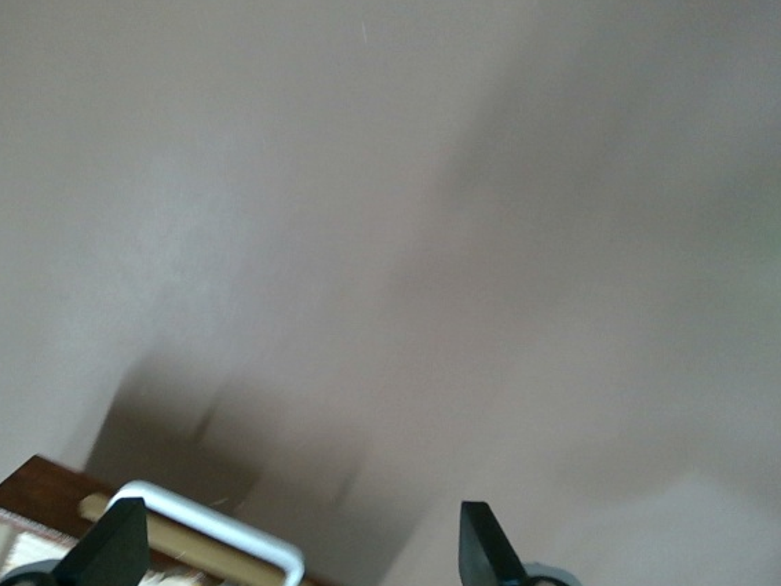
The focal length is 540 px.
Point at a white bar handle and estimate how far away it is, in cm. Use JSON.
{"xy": [167, 503], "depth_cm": 42.5}
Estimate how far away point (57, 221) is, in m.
0.512
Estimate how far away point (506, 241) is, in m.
0.517
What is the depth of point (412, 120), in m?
0.488
